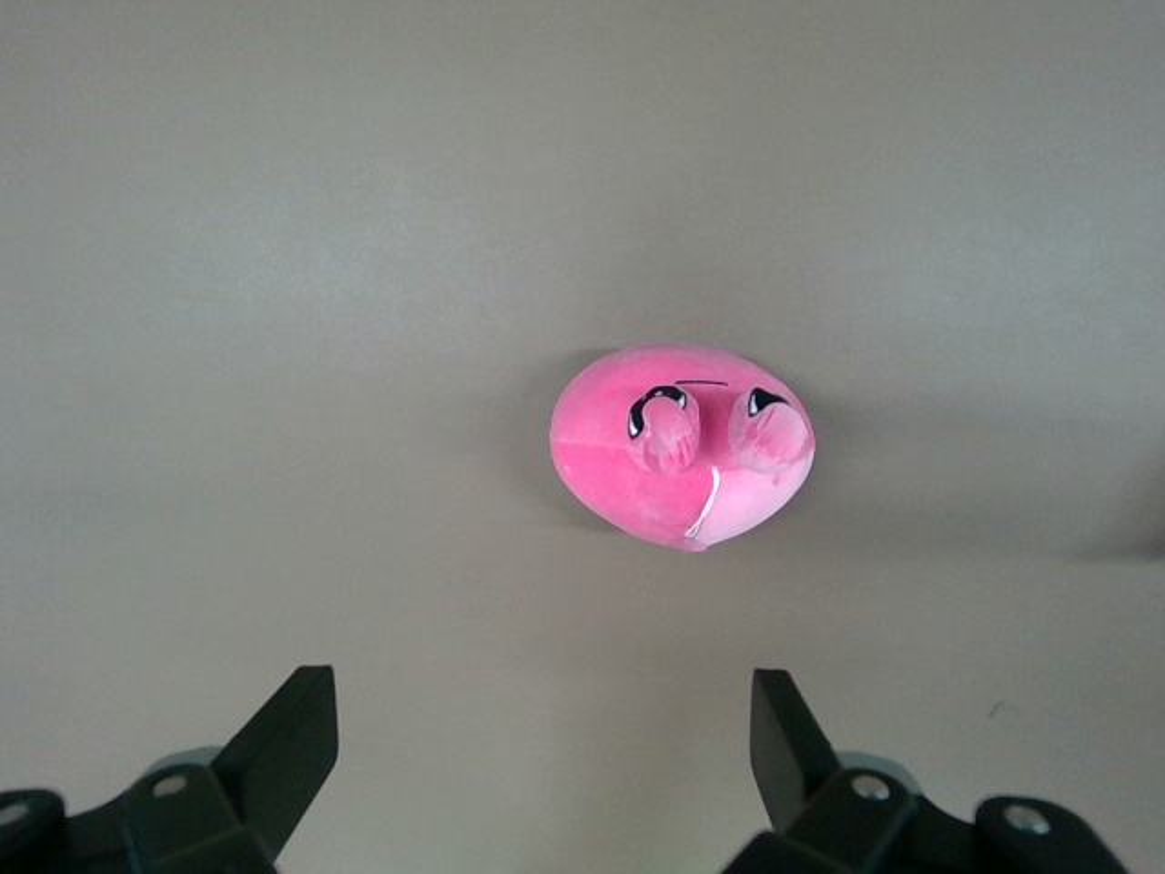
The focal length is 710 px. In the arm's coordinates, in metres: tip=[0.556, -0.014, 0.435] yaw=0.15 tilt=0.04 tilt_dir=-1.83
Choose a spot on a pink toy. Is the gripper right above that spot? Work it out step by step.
Pink toy: pixel (685, 445)
Going straight down, the gripper lands at: (581, 473)
Error right in the picture ≈ 0.063 m
Error up in the picture ≈ 0.031 m
Picture right, in the arm's axes = (cos(yaw), sin(yaw)) = (cos(0.15), sin(0.15)) = (0.989, 0.149)
Picture up, in the arm's axes = (-sin(yaw), cos(yaw)) = (-0.149, 0.989)
Move = error right · picture right + error up · picture up = 0.063 · (0.989, 0.149) + 0.031 · (-0.149, 0.989) = (0.058, 0.040) m
New position = tip + move = (0.556, -0.014) + (0.058, 0.040) = (0.614, 0.026) m
Length of the move = √(0.058² + 0.040²) = 0.070 m
Lined up (within 0.02 m)? 0.070 ≥ 0.02, so no
